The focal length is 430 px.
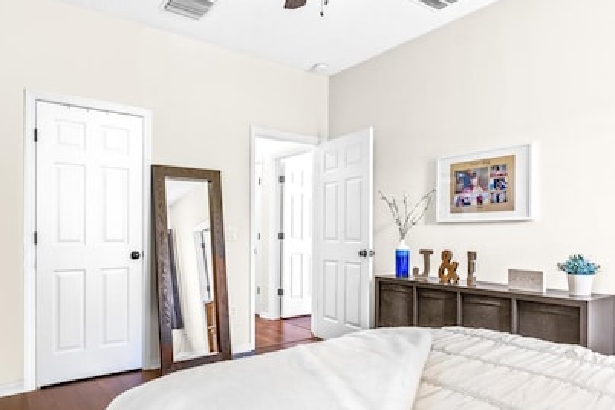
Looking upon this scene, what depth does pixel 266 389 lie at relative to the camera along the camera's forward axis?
927mm

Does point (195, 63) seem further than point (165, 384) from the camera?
Yes

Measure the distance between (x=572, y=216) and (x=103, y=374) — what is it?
356cm

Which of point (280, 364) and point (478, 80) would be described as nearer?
point (280, 364)

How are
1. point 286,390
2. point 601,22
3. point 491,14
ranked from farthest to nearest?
point 491,14, point 601,22, point 286,390

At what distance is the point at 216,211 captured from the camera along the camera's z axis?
12.6 feet

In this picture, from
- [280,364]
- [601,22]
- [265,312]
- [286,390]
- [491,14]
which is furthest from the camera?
[265,312]

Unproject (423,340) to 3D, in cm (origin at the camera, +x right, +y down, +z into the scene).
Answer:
(37, 44, 141)

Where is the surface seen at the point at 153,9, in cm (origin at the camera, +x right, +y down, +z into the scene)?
(-119, -147, 339)

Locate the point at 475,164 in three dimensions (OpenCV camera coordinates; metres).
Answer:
(1.27, -0.29, 3.52)

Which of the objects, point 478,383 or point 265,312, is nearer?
point 478,383

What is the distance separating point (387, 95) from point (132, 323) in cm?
306

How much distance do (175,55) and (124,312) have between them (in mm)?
2221

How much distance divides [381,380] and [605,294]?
2413 mm

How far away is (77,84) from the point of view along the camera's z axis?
128 inches

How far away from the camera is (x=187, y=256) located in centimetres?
361

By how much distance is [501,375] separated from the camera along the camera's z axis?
1301mm

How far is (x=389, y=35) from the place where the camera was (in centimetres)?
396

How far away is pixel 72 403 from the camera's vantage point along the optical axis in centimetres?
266

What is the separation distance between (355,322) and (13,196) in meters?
2.99

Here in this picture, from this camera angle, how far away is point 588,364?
146 cm

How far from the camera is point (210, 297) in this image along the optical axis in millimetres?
3686

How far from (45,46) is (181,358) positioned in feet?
8.51
